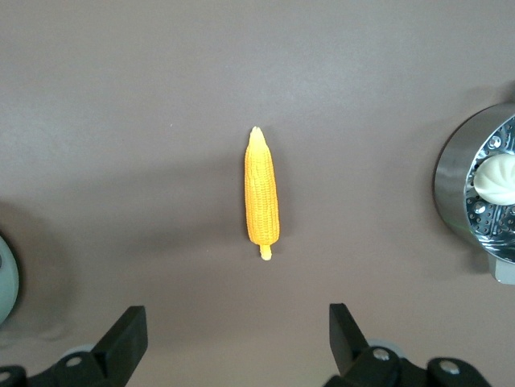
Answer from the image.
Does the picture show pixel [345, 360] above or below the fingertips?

below

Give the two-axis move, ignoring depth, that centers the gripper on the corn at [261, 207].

right: 18 mm, then up: 4 mm

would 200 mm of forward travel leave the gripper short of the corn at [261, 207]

yes

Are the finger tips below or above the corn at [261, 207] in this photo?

below

